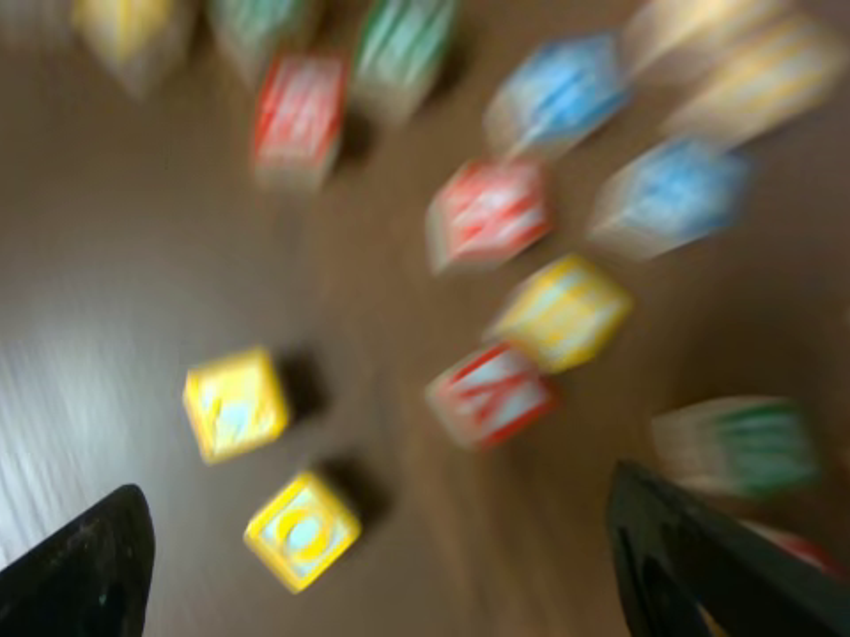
Question: How far are the gripper fingertips from the yellow block at pixel (x=303, y=529)?
(A) 11.5 centimeters
(B) 3.0 centimeters
(C) 5.8 centimeters
Answer: (A)

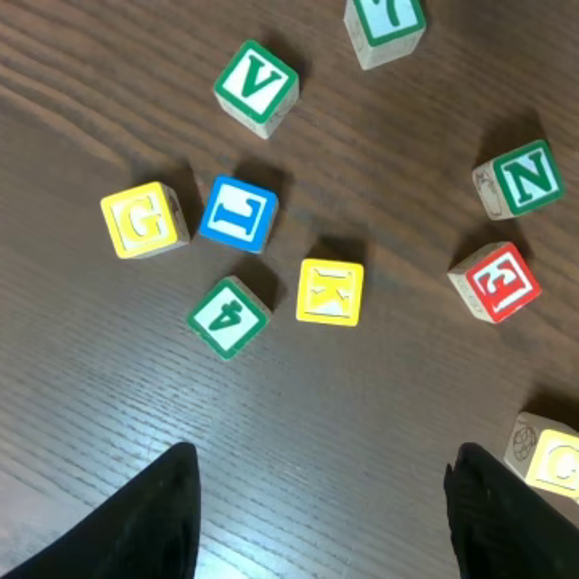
Question: How far are the gripper fingertips from the yellow block at pixel (x=328, y=279)?
(A) 110.5 centimeters
(B) 30.5 centimeters
(C) 16.1 centimeters
(D) 58.1 centimeters
Answer: (C)

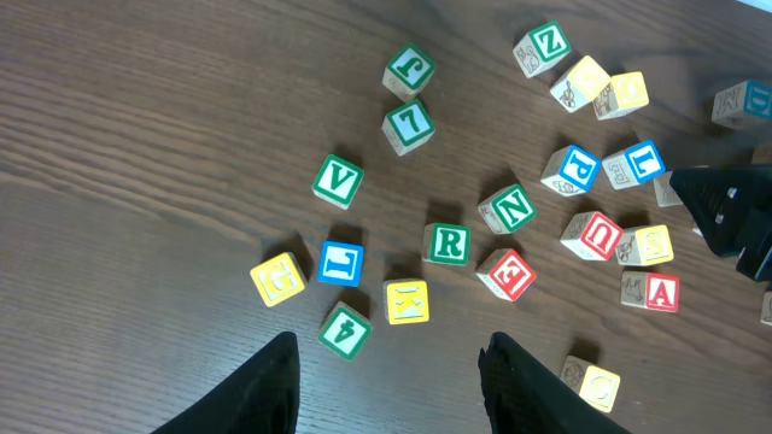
Question: How far are the gripper fingertips from the yellow block at pixel (x=280, y=281)?
(A) 20.2 centimeters
(B) 7.3 centimeters
(C) 12.1 centimeters
Answer: (A)

